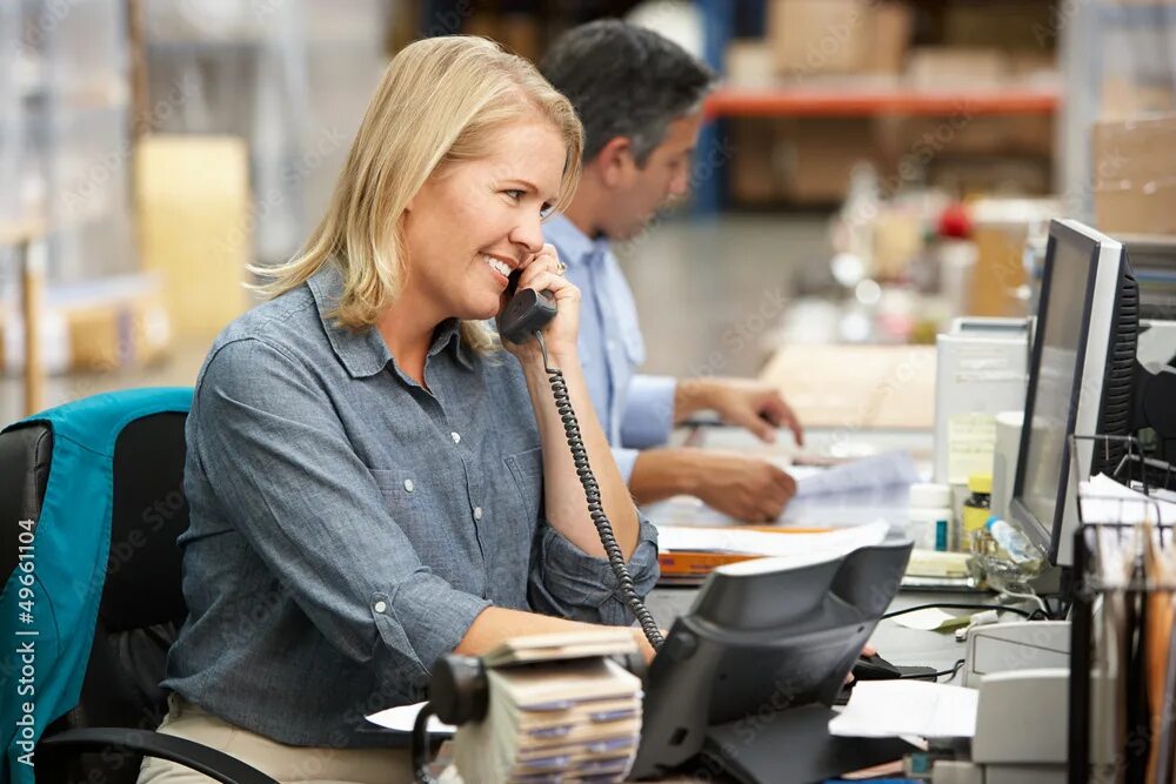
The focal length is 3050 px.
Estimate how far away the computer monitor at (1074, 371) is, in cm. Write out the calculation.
Edge pixels: (1096, 230), (1057, 567)
Actual span ~ 37.6 cm
Span in the image = sqrt((1096 - 1057)**2 + (567 - 230)**2) = 339 px
Depth = focal length * actual span / span in the image = 3050 * 37.6 / 339 = 338.3 cm
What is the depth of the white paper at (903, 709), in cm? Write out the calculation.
Edge pixels: (829, 721), (975, 726)
Actual span ~ 13.6 cm
Span in the image = sqrt((975 - 829)**2 + (726 - 721)**2) = 146 px
Depth = focal length * actual span / span in the image = 3050 * 13.6 / 146 = 284.1 cm
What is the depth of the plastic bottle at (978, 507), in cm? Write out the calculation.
Edge pixels: (971, 474), (969, 549)
Actual span ~ 10.9 cm
Span in the image = sqrt((971 - 969)**2 + (549 - 474)**2) = 75 px
Depth = focal length * actual span / span in the image = 3050 * 10.9 / 75 = 443.3 cm
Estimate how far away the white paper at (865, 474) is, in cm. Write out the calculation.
Edge pixels: (796, 485), (916, 468)
Actual span ~ 20.9 cm
Span in the image = sqrt((916 - 796)**2 + (485 - 468)**2) = 121 px
Depth = focal length * actual span / span in the image = 3050 * 20.9 / 121 = 526.8 cm
